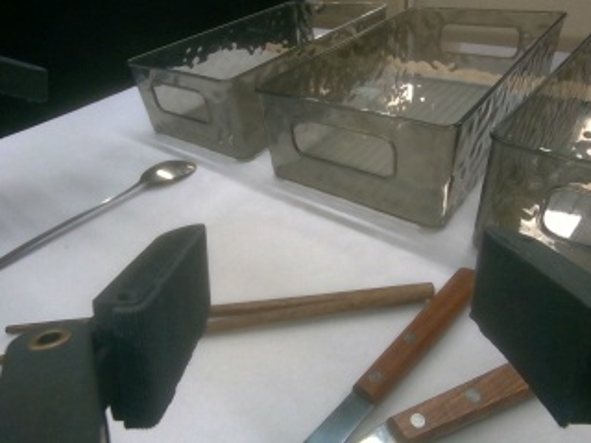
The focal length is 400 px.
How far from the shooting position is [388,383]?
0.18 metres

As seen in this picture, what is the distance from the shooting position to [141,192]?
0.35 metres

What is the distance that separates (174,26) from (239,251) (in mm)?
692

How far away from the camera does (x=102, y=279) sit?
273mm

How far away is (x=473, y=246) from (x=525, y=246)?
0.607 ft

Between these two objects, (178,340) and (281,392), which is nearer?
(178,340)

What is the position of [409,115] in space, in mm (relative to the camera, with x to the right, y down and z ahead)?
(113, -106, 398)

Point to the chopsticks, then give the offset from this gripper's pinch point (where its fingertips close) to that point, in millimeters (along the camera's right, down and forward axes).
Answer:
(311, 305), offset (-2, 40, 113)

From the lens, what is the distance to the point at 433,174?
0.790ft

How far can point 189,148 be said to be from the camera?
1.319ft

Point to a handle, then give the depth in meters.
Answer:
(416, 336), 0.192 meters

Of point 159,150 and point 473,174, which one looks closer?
point 473,174

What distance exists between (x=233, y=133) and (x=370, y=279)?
0.614ft

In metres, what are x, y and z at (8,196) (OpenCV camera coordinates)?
(-0.264, -0.023, 0.373)

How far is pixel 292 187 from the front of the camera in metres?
0.33

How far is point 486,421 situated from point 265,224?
0.18 m

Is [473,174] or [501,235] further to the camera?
[473,174]

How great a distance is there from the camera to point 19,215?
34.7 centimetres

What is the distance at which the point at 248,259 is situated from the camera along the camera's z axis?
26.9 cm
